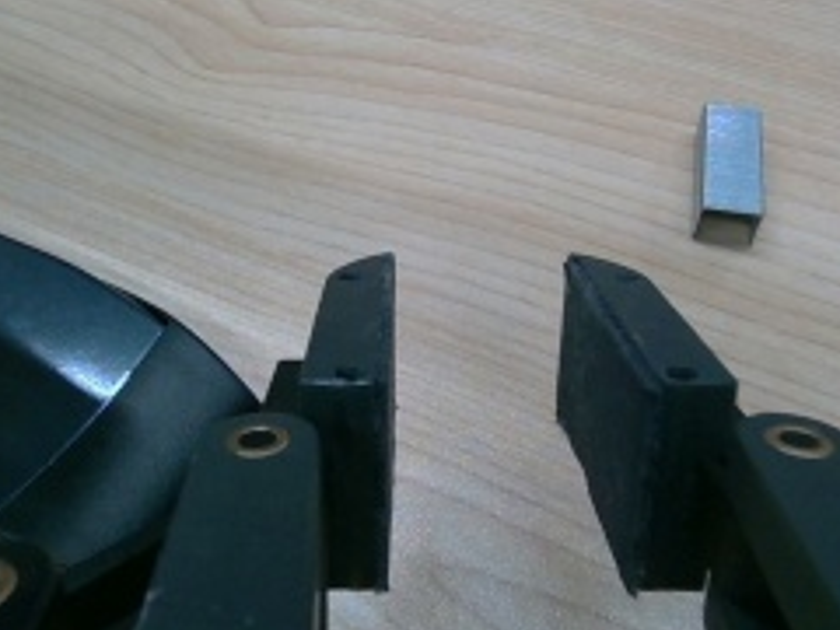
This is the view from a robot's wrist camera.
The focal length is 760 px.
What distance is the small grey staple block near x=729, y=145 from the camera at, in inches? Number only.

6.7

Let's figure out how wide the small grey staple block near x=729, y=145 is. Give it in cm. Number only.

1.3

